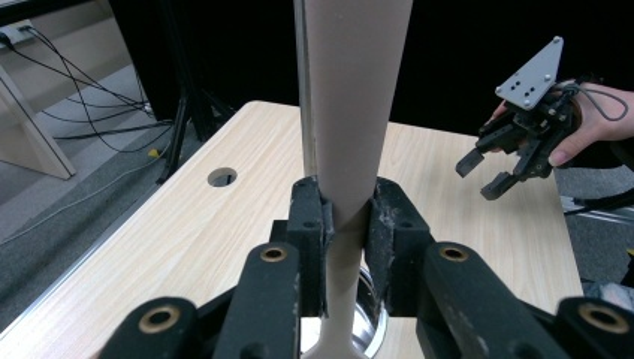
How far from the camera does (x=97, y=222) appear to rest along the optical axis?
1.290m

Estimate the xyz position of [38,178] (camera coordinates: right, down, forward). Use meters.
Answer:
(-1.279, -0.005, 1.474)

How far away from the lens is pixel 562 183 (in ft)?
4.857

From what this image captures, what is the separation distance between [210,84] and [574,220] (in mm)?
1669

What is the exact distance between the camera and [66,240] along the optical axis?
4.015ft

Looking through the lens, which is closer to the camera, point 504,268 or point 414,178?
point 504,268

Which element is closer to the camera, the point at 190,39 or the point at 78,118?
the point at 190,39

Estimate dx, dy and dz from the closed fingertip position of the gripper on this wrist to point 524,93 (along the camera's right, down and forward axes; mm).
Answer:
(225, -106, 253)

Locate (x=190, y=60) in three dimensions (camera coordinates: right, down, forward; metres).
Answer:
(-0.533, -0.502, 1.360)

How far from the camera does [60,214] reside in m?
1.317

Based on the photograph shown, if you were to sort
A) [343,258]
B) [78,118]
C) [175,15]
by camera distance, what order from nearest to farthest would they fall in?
[343,258] < [175,15] < [78,118]

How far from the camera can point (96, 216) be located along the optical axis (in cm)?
131.1

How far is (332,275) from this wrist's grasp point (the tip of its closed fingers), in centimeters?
2.7

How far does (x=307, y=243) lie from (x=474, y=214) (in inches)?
18.66

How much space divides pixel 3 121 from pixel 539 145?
1662 millimetres

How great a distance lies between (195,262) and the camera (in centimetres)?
42.6

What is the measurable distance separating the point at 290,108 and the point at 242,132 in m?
0.130

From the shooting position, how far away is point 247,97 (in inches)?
58.02

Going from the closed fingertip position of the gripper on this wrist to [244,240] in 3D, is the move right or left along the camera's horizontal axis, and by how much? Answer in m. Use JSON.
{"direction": "left", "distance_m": 0.111}

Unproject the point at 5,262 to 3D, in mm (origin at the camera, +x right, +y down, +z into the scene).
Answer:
(-1106, 293, 1145)

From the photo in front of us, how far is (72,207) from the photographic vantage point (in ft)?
4.414

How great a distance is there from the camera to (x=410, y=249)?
0.254 ft

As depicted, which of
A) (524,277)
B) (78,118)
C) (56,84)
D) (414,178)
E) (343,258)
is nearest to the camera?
(343,258)

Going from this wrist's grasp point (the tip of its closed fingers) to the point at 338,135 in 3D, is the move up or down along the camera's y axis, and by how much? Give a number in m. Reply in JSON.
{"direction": "up", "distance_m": 0.018}

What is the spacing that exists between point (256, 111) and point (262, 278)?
0.683 m

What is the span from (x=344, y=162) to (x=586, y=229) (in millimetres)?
1618
